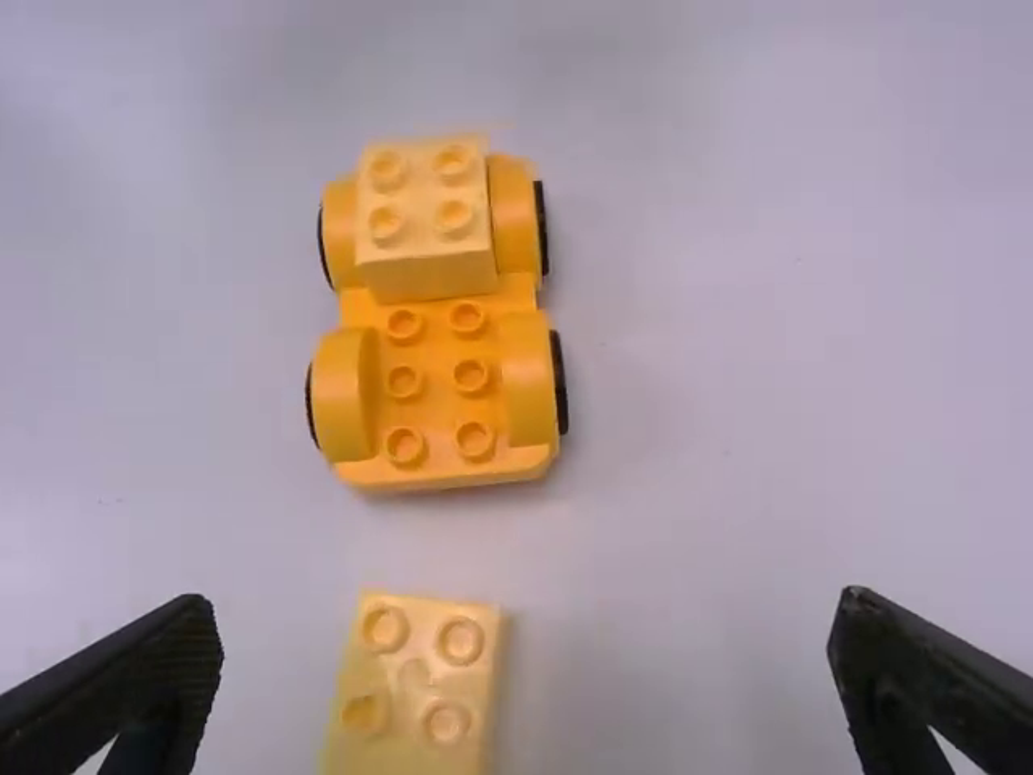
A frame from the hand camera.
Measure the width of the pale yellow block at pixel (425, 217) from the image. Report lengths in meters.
Maybe 0.031 m.
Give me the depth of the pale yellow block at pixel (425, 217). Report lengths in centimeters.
Maybe 14.8 cm.
